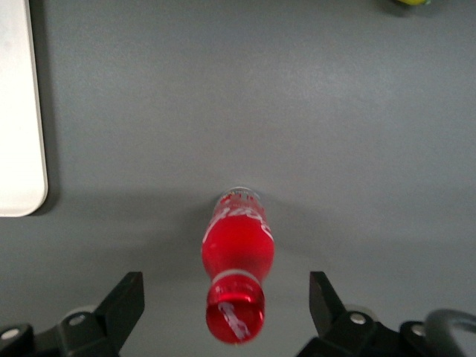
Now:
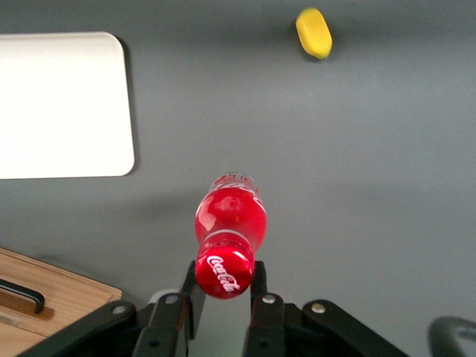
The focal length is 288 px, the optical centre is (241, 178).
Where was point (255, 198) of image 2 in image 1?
moved
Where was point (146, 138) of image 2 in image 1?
[71, 148]
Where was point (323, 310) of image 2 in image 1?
on the gripper
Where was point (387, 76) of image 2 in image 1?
out of view
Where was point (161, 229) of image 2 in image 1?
hidden
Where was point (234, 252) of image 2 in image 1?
moved
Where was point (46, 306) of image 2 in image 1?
out of view
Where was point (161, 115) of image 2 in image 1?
[100, 105]
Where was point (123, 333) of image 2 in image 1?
on the gripper
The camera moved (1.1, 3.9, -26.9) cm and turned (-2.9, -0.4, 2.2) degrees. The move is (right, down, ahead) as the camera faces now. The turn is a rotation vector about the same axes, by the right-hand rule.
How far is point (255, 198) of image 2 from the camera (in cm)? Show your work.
Match in image 1: it moved, so can't triangulate
Depth by eye ~ 19.1 cm
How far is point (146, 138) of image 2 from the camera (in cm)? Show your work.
Match in image 1: (71, 148)
Lens distortion: small
Corrected for the turn = (71, 148) rotated by (2.9, 0.4, -2.2) degrees = (71, 140)
Shift in x = 71 - 146 = -75 px
Pixels from centre = 71 - 241 = -170 px
Depth = (focal length * move right - pixels from centre * move ahead) / shift = (288 * 1.1 - (-170) * (-26.9)) / (-75) = (316.8 - 4573) / (-75) = -4256.2 / (-75) = 56.7 cm
